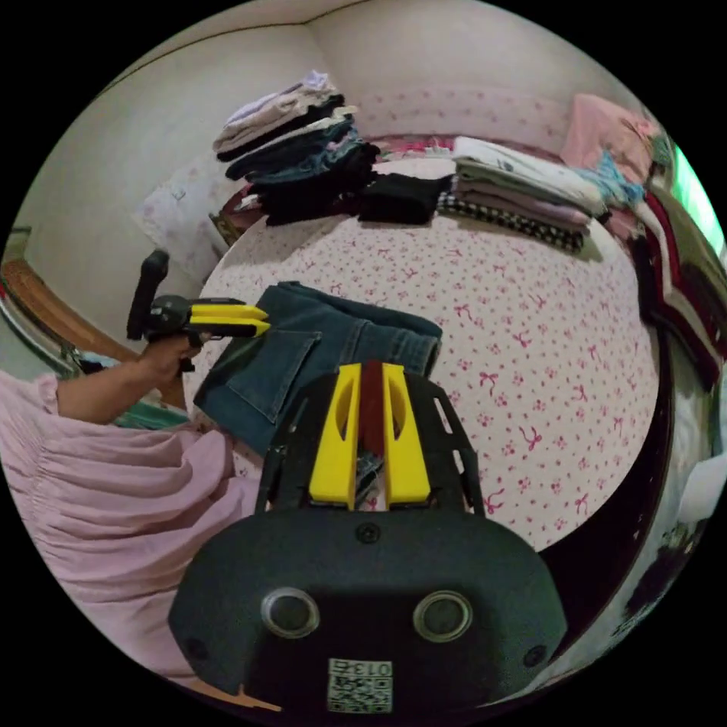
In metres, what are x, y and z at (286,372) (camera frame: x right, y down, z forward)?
(-0.149, 0.017, 0.396)

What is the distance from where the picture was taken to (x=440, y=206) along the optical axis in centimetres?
54.2

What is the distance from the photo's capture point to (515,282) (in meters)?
0.40

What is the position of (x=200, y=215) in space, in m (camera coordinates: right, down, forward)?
(-1.742, -1.583, 1.557)

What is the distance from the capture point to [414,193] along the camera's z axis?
1.720 ft

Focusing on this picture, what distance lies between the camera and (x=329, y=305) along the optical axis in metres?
0.44

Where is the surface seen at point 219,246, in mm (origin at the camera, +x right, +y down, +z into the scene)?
(-1667, -1354, 1920)

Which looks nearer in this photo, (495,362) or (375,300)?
(495,362)

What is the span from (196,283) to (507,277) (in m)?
2.80

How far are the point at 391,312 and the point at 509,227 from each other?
0.50 meters

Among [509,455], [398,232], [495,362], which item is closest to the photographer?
[509,455]

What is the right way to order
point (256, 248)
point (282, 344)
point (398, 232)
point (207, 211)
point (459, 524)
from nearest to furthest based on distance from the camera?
point (459, 524), point (282, 344), point (398, 232), point (256, 248), point (207, 211)

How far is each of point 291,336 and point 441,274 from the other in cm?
36.4

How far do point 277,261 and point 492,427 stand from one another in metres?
0.77

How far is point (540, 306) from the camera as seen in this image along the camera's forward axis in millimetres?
357

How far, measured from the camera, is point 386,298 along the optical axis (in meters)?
0.46

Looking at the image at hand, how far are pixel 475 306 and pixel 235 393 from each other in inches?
21.27

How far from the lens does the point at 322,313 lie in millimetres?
417

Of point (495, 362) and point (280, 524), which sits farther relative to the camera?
point (495, 362)

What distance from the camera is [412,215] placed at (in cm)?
54.5

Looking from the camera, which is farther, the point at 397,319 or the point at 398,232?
the point at 398,232

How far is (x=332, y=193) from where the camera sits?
2.077 feet

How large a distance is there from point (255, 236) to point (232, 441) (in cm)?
90.9
